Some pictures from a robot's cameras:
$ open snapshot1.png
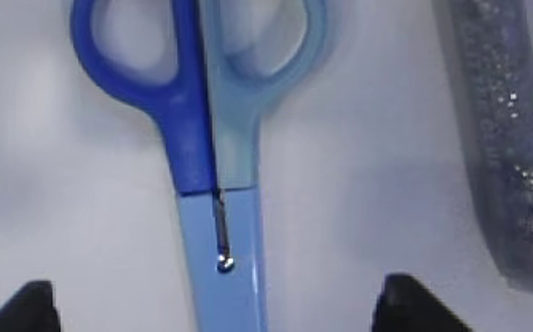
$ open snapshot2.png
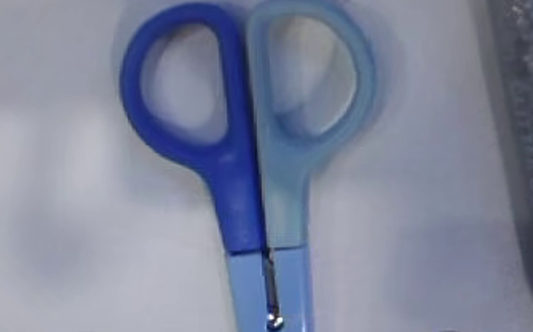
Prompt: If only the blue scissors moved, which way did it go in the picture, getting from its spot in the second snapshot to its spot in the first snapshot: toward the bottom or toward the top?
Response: toward the top

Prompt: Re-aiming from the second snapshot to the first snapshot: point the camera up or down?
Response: down

